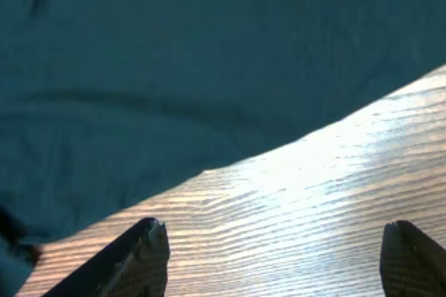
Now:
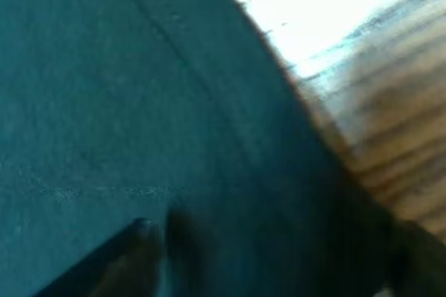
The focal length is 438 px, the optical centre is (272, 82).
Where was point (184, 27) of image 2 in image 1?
[371, 83]
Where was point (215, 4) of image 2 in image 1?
[386, 78]
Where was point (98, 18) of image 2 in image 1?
[338, 69]
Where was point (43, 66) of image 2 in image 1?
[310, 80]
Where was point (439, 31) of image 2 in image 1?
out of view
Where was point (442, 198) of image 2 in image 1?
out of view
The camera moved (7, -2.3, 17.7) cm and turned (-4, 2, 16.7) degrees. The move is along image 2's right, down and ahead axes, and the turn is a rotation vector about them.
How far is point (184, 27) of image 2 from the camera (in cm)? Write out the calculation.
Same point in image 1: (371, 83)
Lens distortion: small
With the camera's turn undone = (371, 83) rotated by (4, -2, -16.7) degrees = (347, 27)
Disparity in x = 347 - 184 = 163 px
Pixels from centre = 347 - 272 = 75 px
Depth = (focal length * move right - pixels from centre * move ahead) / disparity = (438 * 7 - 75 * 17.7) / 163 = (3066 - 1327.5) / 163 = 1738.5 / 163 = 10.7 cm
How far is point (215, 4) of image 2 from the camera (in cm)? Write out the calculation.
Same point in image 1: (386, 78)
Lens distortion: small
With the camera's turn undone = (386, 78) rotated by (4, -2, -16.7) degrees = (360, 18)
Disparity in x = 360 - 215 = 145 px
Pixels from centre = 360 - 272 = 88 px
Depth = (focal length * move right - pixels from centre * move ahead) / disparity = (438 * 7 - 88 * 17.7) / 145 = (3066 - 1557.6) / 145 = 1508.4 / 145 = 10.4 cm
